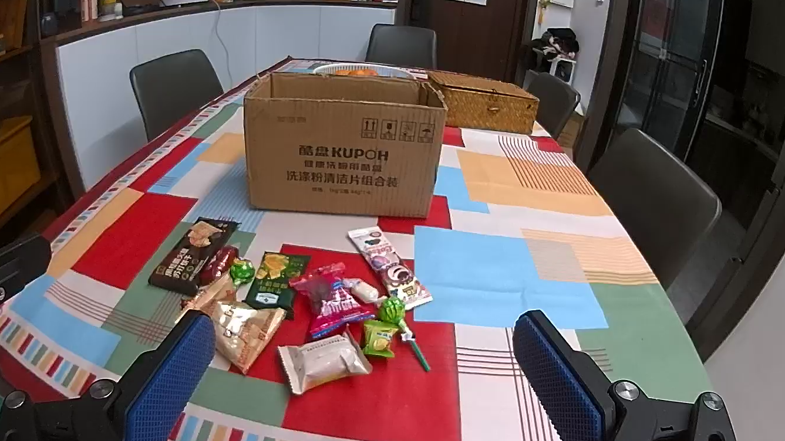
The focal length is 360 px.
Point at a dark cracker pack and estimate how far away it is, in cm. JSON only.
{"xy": [194, 255], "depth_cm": 35.8}
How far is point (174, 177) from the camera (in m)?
0.525
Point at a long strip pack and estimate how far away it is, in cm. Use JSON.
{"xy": [389, 267], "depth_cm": 37.7}
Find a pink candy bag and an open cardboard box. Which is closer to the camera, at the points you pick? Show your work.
Pink candy bag: at (332, 305), depth ≈ 30.8 cm
Open cardboard box: at (345, 144), depth ≈ 41.3 cm
Depths: 30.8 < 41.3
Closer to the camera: pink candy bag
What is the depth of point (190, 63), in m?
1.070
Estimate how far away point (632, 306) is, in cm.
34.4
